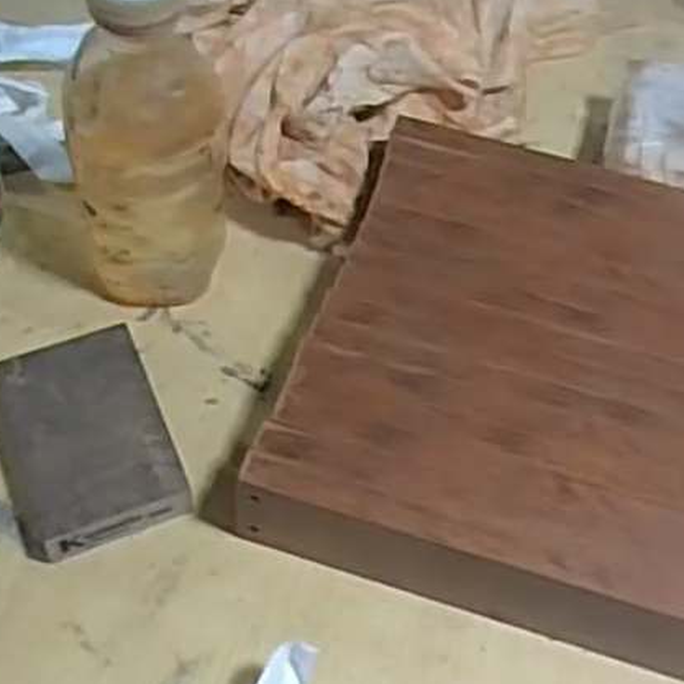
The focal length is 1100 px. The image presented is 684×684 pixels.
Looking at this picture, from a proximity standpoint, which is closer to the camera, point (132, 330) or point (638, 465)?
point (638, 465)

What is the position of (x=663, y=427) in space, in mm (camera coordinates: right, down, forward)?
(146, 38, 502)

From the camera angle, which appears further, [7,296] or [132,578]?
[7,296]

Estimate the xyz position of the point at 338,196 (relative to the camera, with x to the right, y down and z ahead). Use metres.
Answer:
(-0.002, -0.079, 0.593)

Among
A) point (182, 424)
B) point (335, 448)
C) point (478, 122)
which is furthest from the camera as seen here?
point (478, 122)

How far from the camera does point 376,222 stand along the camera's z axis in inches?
21.87

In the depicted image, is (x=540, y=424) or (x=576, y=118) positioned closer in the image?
(x=540, y=424)

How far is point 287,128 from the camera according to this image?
0.607 metres

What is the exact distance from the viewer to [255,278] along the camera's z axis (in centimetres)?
60.9

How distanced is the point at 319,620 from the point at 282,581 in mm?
25

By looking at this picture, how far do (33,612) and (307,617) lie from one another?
0.123 m

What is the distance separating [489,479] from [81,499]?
185 mm

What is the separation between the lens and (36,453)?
515mm

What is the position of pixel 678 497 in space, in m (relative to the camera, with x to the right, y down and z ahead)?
(0.146, 0.068, 0.484)

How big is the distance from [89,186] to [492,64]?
0.291m

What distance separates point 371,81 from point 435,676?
0.328 metres

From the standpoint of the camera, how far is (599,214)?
22.44 inches

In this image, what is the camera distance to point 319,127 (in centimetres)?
60.6

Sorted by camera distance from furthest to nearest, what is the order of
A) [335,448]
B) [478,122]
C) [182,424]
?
1. [478,122]
2. [182,424]
3. [335,448]

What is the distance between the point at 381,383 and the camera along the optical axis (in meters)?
0.505

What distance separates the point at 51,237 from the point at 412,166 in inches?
8.15

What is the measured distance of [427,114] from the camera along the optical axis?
65.1 centimetres

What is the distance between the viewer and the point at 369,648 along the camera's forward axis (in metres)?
0.502
